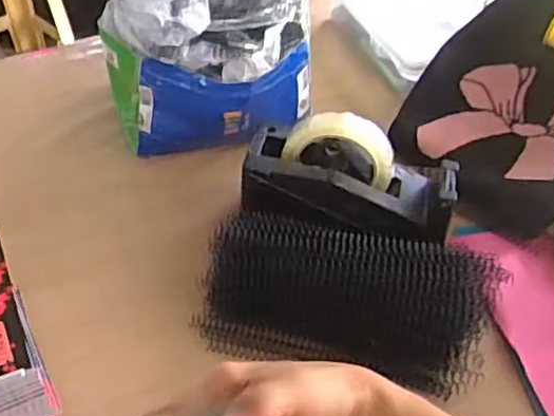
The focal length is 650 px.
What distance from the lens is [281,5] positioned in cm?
65.2

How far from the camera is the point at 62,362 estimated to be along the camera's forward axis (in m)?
0.58

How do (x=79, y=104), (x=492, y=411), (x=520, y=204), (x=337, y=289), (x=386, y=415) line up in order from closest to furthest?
(x=386, y=415) → (x=492, y=411) → (x=337, y=289) → (x=520, y=204) → (x=79, y=104)

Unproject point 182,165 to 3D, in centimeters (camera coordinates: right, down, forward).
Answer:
(-11.8, -5.2, 78.9)

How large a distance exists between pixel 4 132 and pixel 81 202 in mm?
184

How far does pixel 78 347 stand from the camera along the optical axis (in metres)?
0.59

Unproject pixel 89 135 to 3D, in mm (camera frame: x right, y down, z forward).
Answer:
(-249, -95, 833)

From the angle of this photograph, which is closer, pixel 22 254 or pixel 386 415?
pixel 386 415

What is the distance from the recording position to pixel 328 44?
1.02 metres

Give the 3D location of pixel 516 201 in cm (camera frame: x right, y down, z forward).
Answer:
(26.5, -0.7, 75.8)

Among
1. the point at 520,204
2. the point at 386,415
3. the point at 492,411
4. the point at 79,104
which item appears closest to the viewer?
the point at 386,415

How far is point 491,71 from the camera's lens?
80.3cm

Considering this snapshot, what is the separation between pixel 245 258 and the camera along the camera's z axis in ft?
2.22

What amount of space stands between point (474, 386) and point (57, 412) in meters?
0.36

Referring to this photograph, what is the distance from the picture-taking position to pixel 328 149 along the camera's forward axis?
651 mm

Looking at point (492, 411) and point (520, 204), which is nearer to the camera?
point (492, 411)

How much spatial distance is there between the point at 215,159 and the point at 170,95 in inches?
4.22

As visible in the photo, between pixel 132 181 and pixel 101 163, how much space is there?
6.3 cm

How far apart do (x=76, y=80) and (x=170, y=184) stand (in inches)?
9.51

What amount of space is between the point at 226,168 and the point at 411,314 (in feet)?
0.93

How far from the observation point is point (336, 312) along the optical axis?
0.65 meters

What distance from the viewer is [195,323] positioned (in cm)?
61.0

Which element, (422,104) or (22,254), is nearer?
(22,254)
